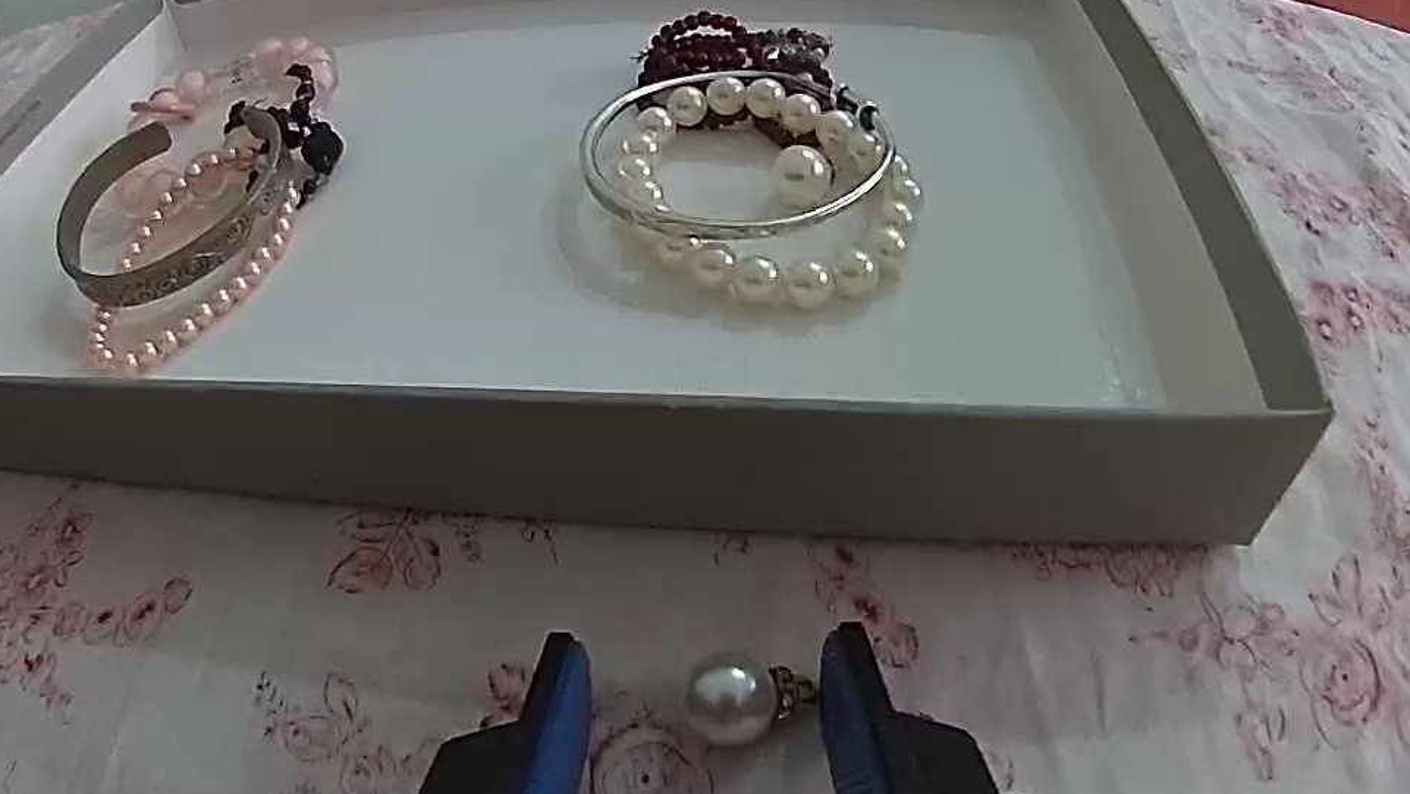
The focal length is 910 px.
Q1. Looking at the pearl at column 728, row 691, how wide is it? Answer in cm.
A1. Around 1.3 cm, I'd say.

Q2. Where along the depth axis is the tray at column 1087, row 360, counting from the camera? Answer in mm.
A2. Somewhere near 164 mm.

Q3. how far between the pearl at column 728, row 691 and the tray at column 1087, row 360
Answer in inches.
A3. approx 3.8 in

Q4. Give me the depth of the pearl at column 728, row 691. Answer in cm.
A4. It's 11.9 cm away.

